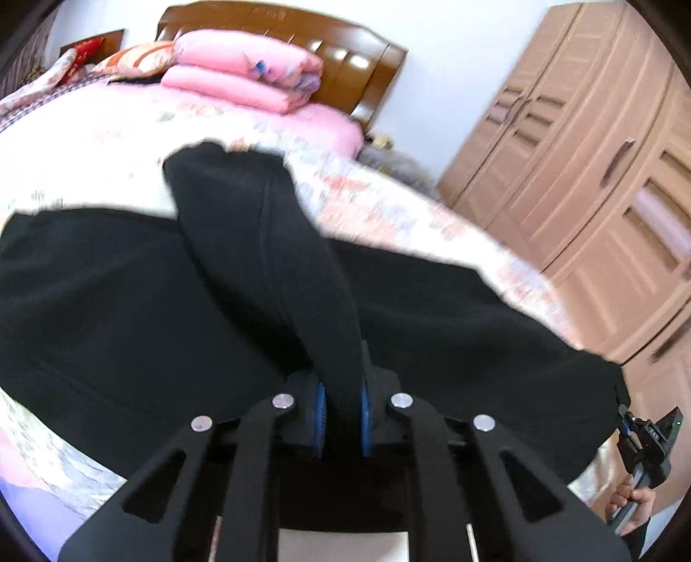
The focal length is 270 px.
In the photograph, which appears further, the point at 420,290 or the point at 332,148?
the point at 332,148

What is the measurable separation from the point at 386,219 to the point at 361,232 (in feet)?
0.240

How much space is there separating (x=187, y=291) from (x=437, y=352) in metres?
0.209

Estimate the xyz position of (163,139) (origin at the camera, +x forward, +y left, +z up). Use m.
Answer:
(0.309, 0.292, 0.234)

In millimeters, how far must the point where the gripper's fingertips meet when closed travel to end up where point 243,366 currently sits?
69

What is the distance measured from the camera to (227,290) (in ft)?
0.558

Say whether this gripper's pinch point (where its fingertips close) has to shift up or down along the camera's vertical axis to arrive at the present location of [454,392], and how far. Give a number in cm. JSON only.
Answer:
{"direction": "down", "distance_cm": 5.9}

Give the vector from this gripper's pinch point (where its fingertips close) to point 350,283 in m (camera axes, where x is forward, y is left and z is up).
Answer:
(0.102, -0.005, 0.036)

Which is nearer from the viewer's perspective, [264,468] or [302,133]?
[264,468]

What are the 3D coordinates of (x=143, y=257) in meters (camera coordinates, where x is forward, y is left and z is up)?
(0.166, 0.158, 0.021)

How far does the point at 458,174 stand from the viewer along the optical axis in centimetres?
141.1

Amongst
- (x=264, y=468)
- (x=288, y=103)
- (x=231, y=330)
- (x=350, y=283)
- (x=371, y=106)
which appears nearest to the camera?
(x=264, y=468)

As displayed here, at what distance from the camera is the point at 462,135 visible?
1.433 metres

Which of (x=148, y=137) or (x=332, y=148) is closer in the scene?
(x=148, y=137)

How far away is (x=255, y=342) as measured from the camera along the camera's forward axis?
16.5cm

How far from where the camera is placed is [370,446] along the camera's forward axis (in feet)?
0.209

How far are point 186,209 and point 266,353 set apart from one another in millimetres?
142

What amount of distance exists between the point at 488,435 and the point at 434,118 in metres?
1.809

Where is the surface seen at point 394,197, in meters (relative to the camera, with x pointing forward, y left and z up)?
(0.461, -0.092, 0.158)

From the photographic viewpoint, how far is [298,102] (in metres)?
1.016

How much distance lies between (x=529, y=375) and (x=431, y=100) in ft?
5.485

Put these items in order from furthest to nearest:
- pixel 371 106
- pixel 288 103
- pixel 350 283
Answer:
pixel 371 106, pixel 288 103, pixel 350 283

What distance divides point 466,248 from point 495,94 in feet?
5.049

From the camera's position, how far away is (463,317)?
0.255 m

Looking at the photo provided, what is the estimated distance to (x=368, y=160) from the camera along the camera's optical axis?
129.3 centimetres

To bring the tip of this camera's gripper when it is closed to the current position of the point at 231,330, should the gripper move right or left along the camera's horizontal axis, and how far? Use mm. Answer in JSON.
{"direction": "left", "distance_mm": 74}

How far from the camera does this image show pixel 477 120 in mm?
1331
